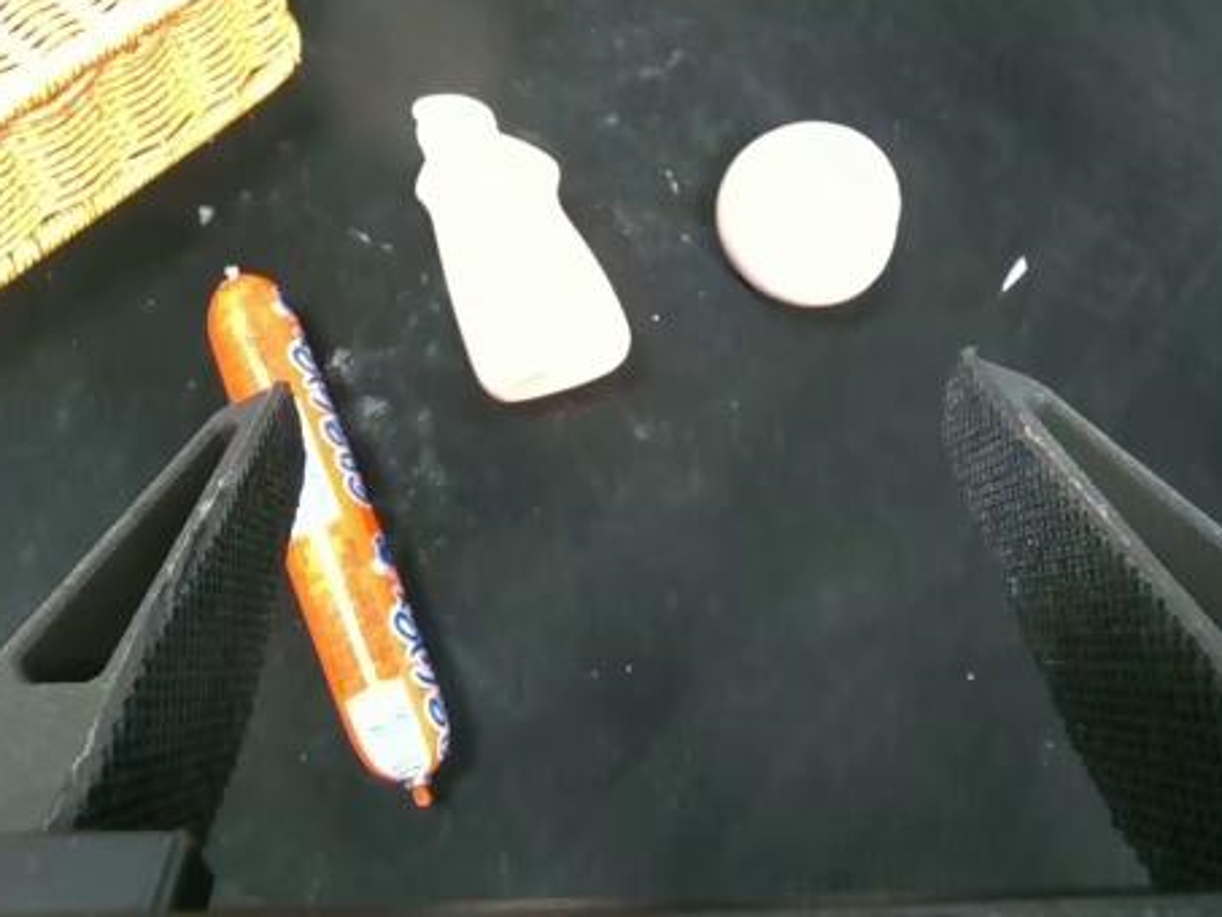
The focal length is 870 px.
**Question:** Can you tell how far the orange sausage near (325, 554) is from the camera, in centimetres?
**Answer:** I'd estimate 25.3 centimetres.

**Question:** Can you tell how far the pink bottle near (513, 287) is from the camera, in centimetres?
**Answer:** I'd estimate 29.2 centimetres.

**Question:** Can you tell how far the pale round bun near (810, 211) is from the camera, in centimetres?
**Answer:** I'd estimate 31.7 centimetres.

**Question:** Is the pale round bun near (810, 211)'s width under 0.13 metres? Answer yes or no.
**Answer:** yes

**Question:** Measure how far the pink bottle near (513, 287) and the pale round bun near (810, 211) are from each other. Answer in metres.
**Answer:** About 0.114 metres, straight-line.

